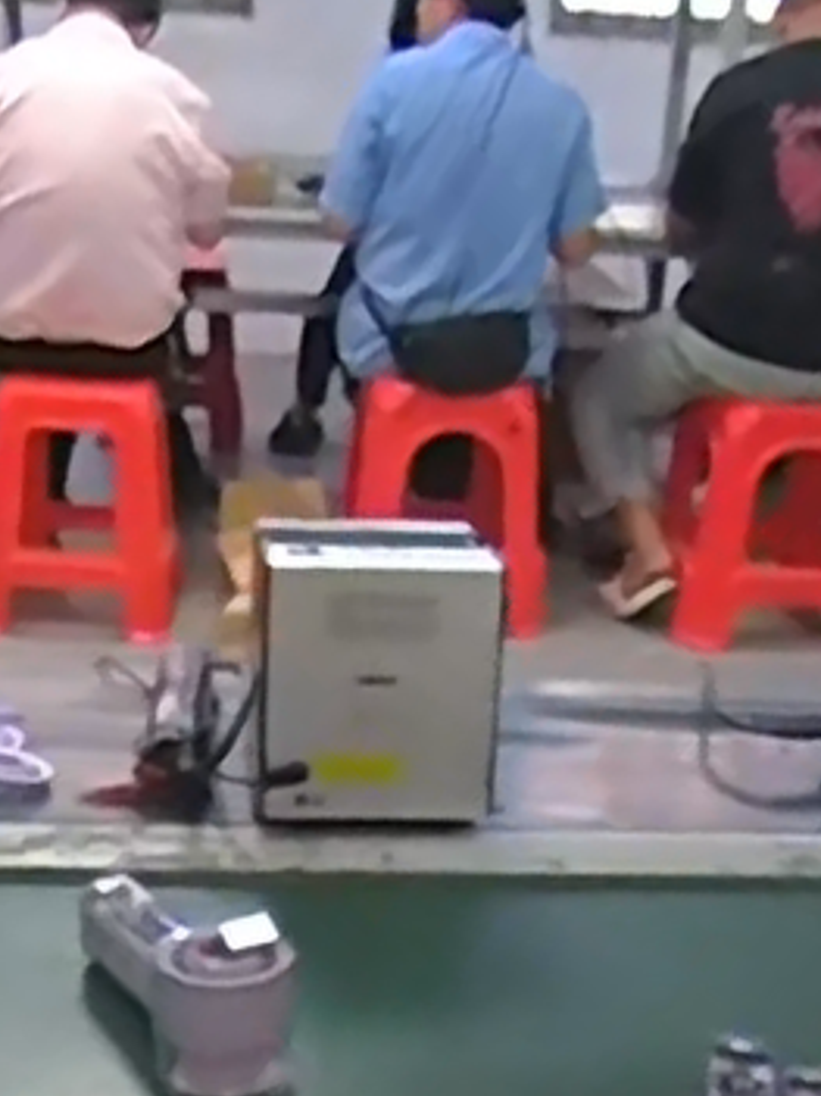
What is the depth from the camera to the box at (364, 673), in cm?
98.7
